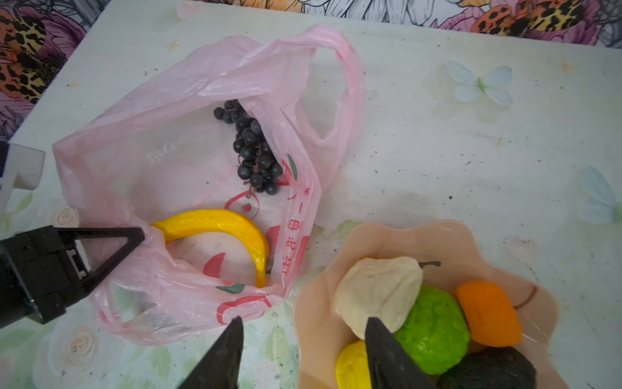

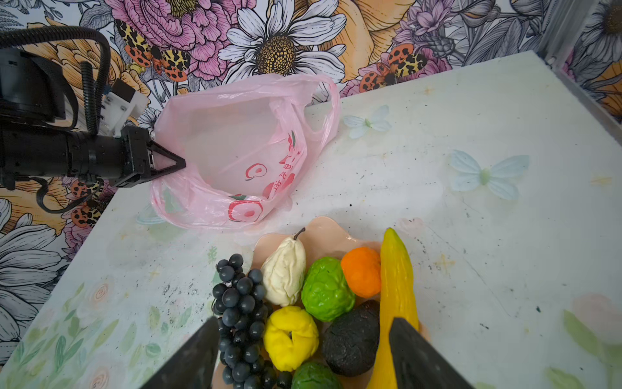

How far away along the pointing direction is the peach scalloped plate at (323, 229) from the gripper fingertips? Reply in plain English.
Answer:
20.5 cm forward.
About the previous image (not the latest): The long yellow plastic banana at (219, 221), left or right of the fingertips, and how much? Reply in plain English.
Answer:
I'd say 10.8 cm left.
